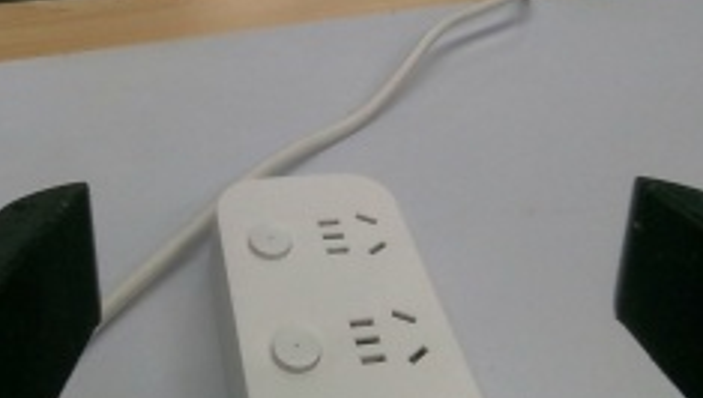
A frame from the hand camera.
Does the strip at pixel <357, 369> appear deeper in the image than pixel <130, 46>?
[A] No
[B] Yes
[A]
Who is nearer to the camera, pixel <447, 37> or pixel <459, 333>?
[A] pixel <447, 37>
[B] pixel <459, 333>
[B]
How far does pixel <566, 199> lie from the point of view of this shot?
[A] 0.168 meters
[B] 0.312 meters
[B]
What is the depth value of pixel <145, 321>?
[A] 0.224 meters
[B] 0.745 meters
[C] 1.361 meters
[D] 0.408 meters
[A]
